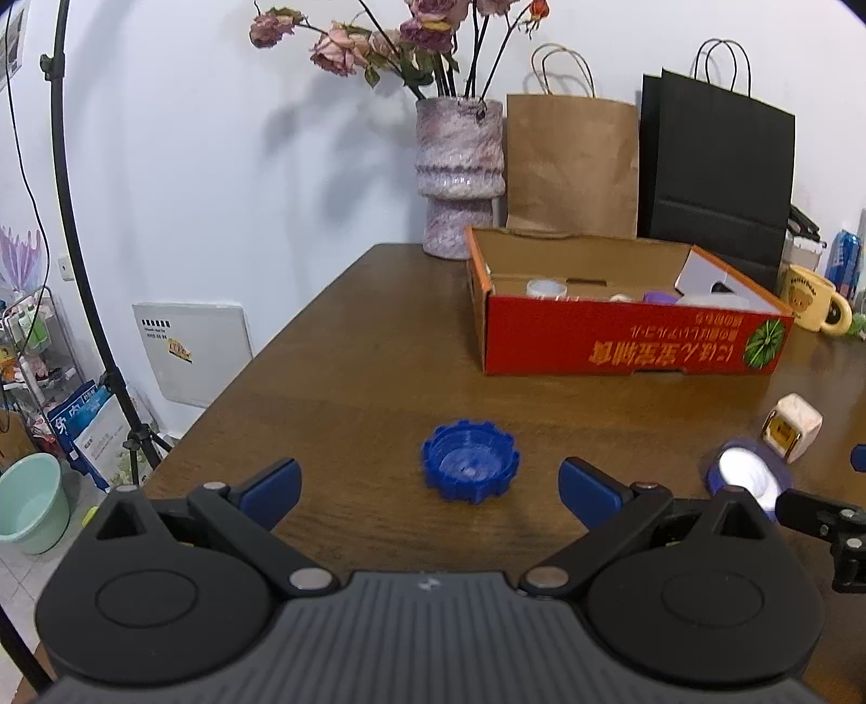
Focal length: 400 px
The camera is 179 millimetres above the table.
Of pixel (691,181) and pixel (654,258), pixel (654,258) is lower.
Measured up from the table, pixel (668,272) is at 27 millimetres.
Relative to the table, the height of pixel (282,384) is 0 millimetres.
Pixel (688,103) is 279 millimetres above the table.
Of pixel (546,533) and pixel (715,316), pixel (715,316) is higher.
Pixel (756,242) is 95 millimetres above the table.
